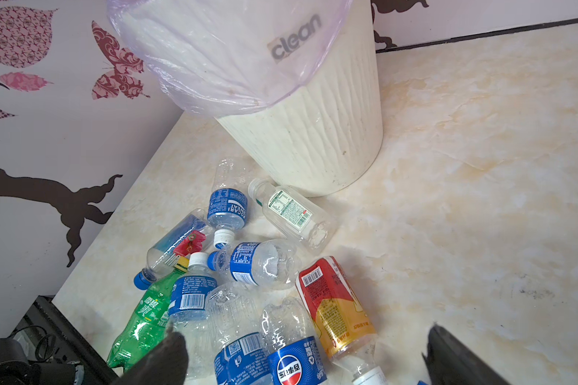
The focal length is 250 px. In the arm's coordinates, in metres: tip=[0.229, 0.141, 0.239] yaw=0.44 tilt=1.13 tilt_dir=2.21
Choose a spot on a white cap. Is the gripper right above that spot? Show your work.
White cap: pixel (371, 382)
Spot straight below the gripper: (380, 371)
Offset right in the image ≈ -0.009 m
Offset up in the image ≈ -0.009 m
Image right, in the arm's axes = (cos(yaw), sin(yaw)) = (cos(0.44), sin(0.44)) = (0.905, 0.426)
Image up, in the arm's axes = (-sin(yaw), cos(yaw)) = (-0.426, 0.905)
Move = offset right × image right + offset up × image up = -0.009 × (0.905, 0.426) + (-0.009) × (-0.426, 0.905) = (-0.004, -0.012) m
Goal = tip + move = (0.229, 0.141) + (-0.004, -0.012) = (0.225, 0.129) m
Distance to move = √((-0.004)² + (-0.012)²) = 0.013 m
Lined up (within 0.02 m)? 0.013 < 0.02, so yes
